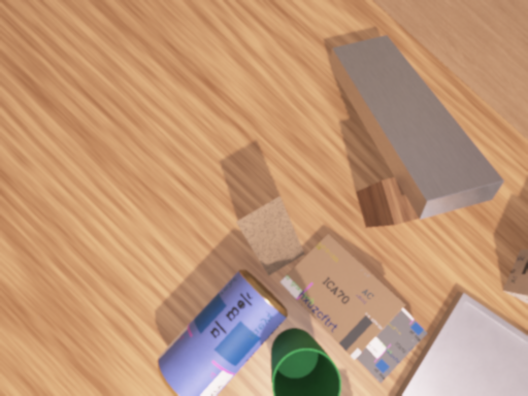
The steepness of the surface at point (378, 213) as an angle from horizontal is 90 degrees.
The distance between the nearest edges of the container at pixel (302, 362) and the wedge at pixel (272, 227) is 0.060 m.
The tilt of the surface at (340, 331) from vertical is 71 degrees.
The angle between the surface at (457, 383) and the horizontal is 0 degrees.
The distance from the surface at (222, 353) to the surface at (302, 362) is 0.102 m.
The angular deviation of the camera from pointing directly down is 6 degrees.
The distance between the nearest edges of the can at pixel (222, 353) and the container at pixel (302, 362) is 0.011 m.
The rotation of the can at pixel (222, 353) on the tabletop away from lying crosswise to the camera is 47 degrees.
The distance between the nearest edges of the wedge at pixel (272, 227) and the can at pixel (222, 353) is 0.011 m.
